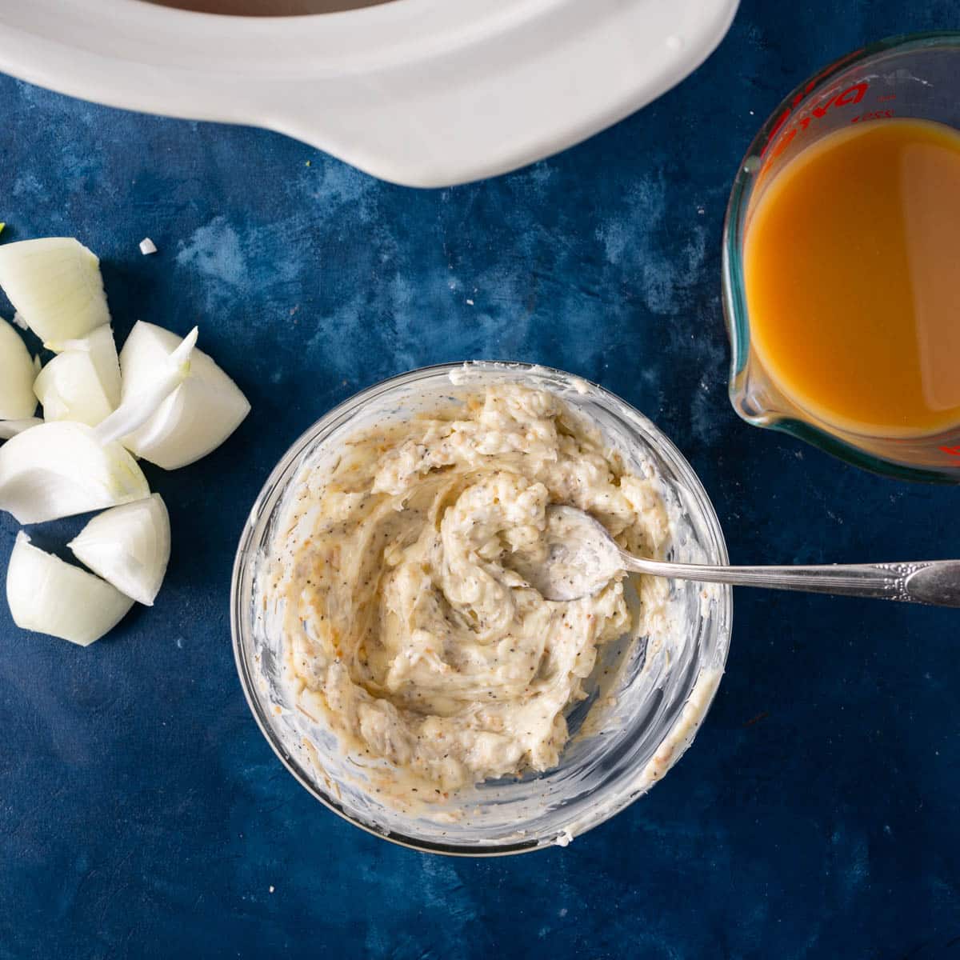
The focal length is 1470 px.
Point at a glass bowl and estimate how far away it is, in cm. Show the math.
Location: (599, 723)
Edges: (234, 581), (714, 688)
Size in the image = sqrt((714 - 234)^2 + (688 - 581)^2) = 492 px
Real size: about 14.2 cm
Distance from the camera = focal length * real size / size in the image = 1470 * 14.2 / 492 = 42.4 cm
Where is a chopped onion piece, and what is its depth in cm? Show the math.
Location: (186, 406)
Edges: (135, 326), (208, 452)
Size in the image = sqrt((208 - 135)^2 + (452 - 326)^2) = 146 px
Real size: about 4.3 cm
Distance from the camera = focal length * real size / size in the image = 1470 * 4.3 / 146 = 43.3 cm
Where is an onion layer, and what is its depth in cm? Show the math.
Location: (59, 596)
Edges: (6, 567), (115, 625)
Size in the image = sqrt((115 - 6)^2 + (625 - 567)^2) = 123 px
Real size: about 3.6 cm
Distance from the camera = focal length * real size / size in the image = 1470 * 3.6 / 123 = 43.0 cm
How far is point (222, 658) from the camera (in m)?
0.441
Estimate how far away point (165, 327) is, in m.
0.439
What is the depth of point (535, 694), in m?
0.431
